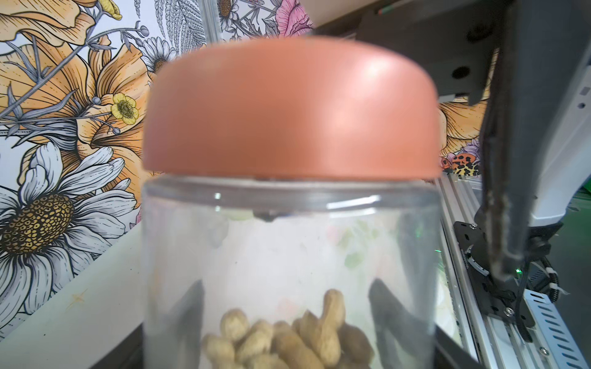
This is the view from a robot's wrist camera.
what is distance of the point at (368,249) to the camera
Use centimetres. ~6.0 cm.
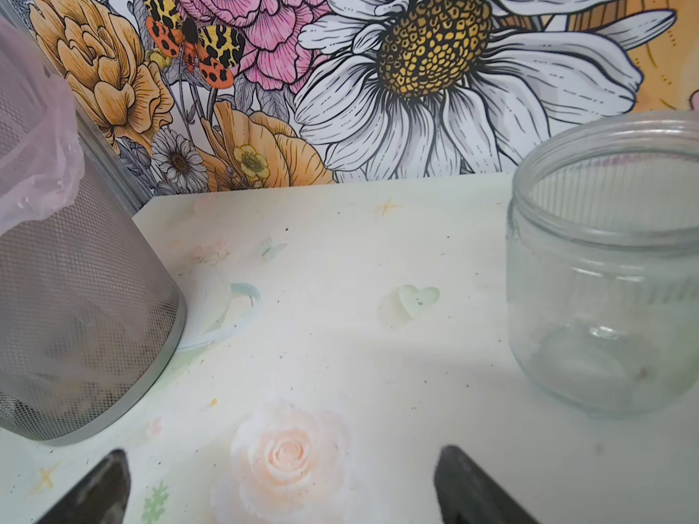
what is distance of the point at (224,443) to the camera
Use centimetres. ~25.9 cm.
